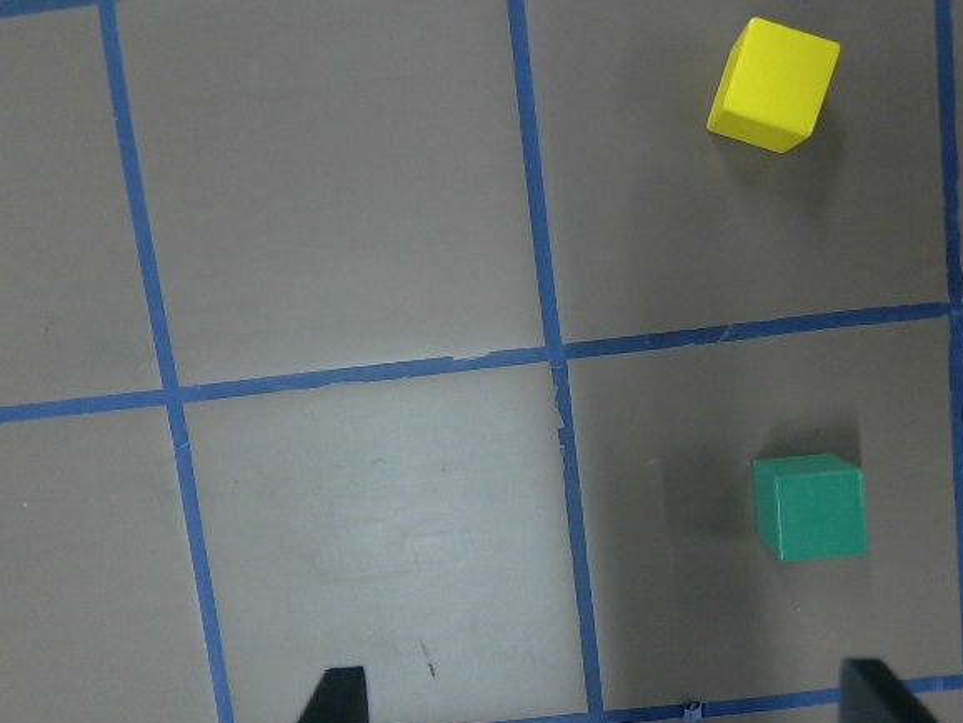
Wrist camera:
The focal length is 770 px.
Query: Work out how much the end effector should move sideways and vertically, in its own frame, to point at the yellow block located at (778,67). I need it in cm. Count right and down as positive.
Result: 11.0, -20.2
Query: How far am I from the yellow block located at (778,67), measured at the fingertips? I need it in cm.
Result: 35.1
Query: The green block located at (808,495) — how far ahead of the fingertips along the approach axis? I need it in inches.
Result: 10.4
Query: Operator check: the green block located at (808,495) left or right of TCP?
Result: right
